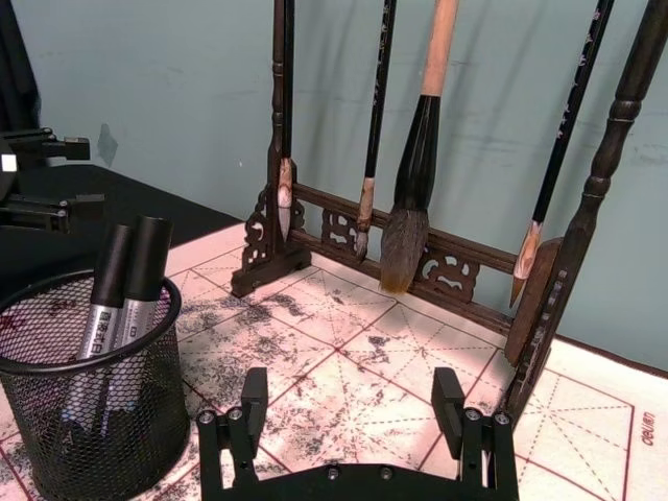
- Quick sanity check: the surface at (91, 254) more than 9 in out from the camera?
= Yes.
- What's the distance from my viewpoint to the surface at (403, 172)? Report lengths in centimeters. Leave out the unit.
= 27.4
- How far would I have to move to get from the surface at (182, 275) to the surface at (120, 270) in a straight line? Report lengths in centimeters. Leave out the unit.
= 21.5
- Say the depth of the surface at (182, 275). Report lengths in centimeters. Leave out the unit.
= 42.7
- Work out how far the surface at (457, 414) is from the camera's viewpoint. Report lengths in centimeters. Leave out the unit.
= 14.1
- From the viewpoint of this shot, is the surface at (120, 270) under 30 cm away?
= Yes.
